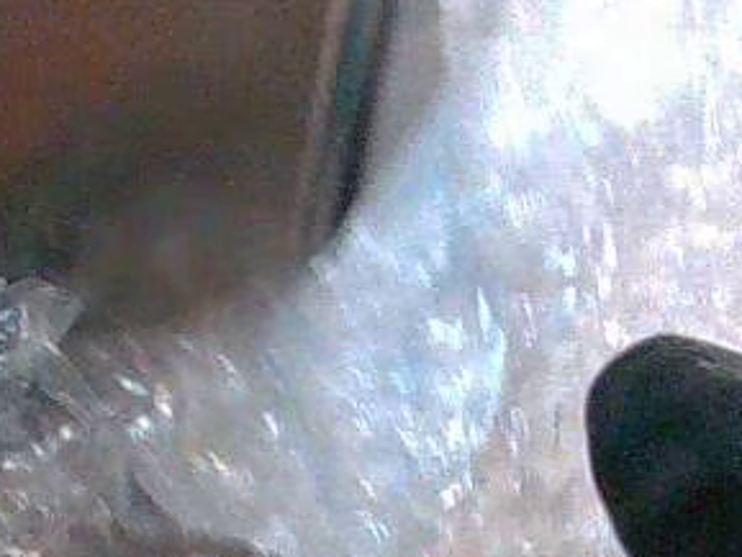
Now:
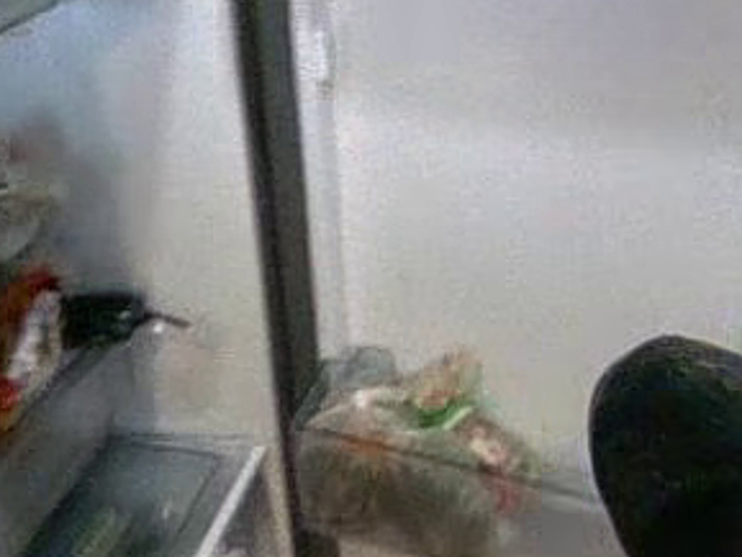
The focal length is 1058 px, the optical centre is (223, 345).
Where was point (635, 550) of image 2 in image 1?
on the gripper
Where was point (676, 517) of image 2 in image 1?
on the gripper
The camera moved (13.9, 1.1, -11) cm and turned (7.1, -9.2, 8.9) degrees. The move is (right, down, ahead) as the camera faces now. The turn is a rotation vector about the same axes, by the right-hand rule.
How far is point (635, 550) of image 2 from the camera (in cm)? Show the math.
Same point in image 1: it moves with the camera, so can't triangulate
Depth by eye ≈ 9.4 cm
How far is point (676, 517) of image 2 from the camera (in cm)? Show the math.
Same point in image 1: it moves with the camera, so can't triangulate
Depth by eye ≈ 8.6 cm
